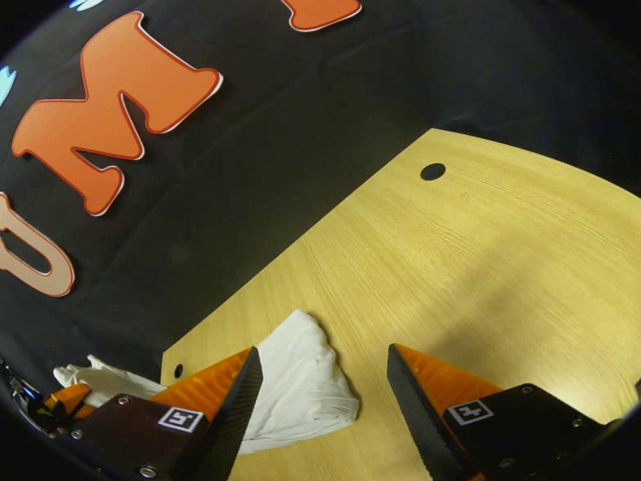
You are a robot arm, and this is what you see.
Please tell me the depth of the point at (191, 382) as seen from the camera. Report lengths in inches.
Depth: 3.6 inches.
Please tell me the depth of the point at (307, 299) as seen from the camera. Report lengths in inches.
Depth: 17.9 inches.
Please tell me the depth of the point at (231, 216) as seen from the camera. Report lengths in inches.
Depth: 19.2 inches.
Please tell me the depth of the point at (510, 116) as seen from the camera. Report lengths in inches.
Depth: 16.4 inches.
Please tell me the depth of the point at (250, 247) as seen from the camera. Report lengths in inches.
Depth: 21.7 inches.
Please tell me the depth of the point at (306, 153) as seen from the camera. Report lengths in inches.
Depth: 18.2 inches.
